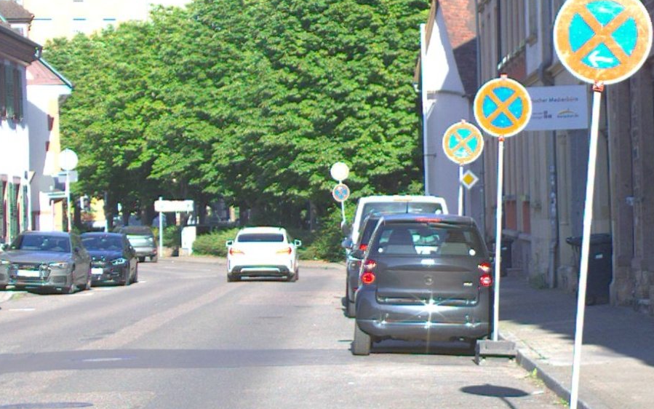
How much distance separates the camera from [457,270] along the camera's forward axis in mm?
26853

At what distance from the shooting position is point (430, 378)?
22497 millimetres

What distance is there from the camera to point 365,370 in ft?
77.9

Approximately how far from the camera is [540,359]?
25281mm

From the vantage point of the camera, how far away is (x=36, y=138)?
7347 centimetres

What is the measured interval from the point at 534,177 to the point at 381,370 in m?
36.6

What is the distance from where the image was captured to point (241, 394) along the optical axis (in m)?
21.5

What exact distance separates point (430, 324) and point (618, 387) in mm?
6690

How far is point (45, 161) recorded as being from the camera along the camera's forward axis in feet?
246

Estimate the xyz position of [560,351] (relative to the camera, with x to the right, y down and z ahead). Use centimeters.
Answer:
(231, 144, 2467)

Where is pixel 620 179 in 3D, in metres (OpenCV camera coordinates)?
(4.73, -0.40, 40.31)

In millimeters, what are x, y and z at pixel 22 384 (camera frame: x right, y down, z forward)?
(-2843, 1672, 23217)

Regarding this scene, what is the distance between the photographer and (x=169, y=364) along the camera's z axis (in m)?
25.4

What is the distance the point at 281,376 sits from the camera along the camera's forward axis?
925 inches
